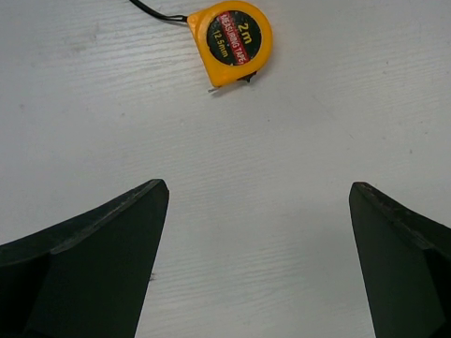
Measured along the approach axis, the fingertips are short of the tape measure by 149 mm.
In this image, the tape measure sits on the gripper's left.
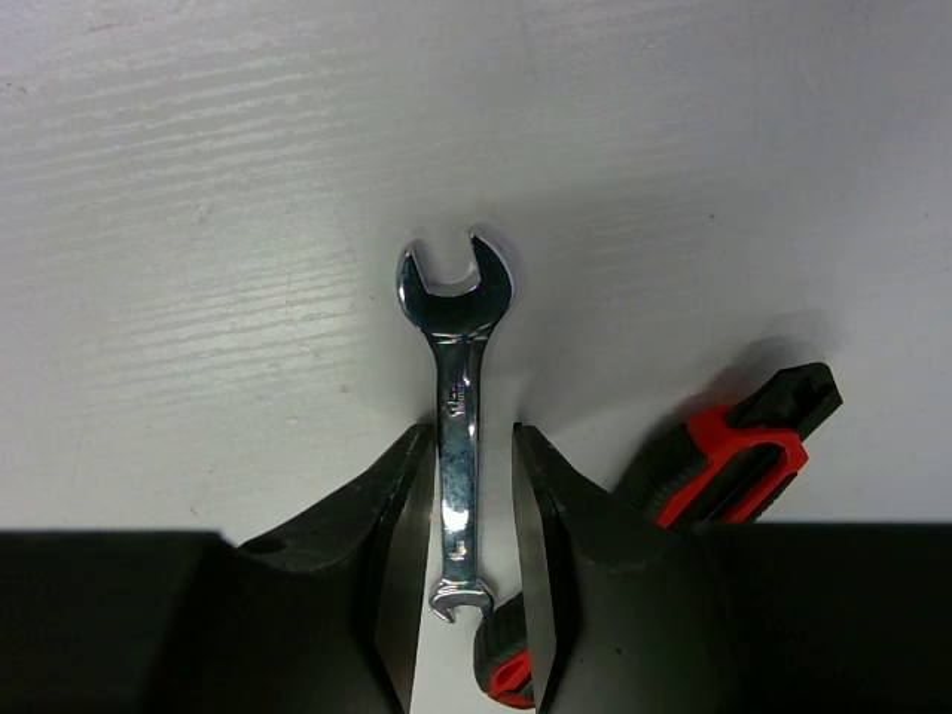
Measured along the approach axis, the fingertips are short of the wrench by 7 mm.
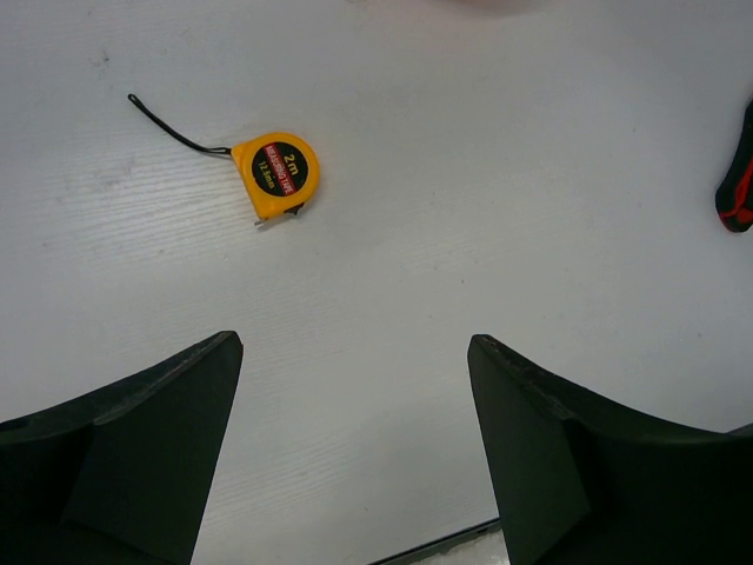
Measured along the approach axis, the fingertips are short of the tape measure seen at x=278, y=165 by 196 mm.
